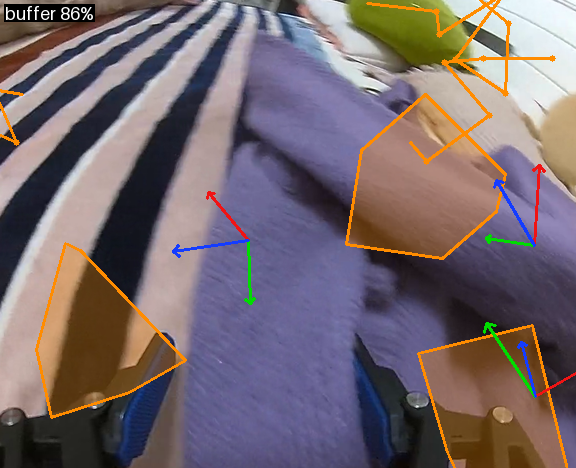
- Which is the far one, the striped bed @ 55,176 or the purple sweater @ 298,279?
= striped bed
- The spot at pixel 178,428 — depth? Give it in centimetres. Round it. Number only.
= 10
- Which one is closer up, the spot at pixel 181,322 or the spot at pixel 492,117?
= spot at pixel 181,322
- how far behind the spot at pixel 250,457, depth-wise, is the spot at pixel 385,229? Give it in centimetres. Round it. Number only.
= 7
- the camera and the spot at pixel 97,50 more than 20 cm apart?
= Yes.
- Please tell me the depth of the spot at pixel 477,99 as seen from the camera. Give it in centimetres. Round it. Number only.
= 47
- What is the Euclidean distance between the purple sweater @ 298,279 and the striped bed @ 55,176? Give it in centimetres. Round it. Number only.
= 17
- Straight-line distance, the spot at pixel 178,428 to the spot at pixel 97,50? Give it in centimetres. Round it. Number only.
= 48
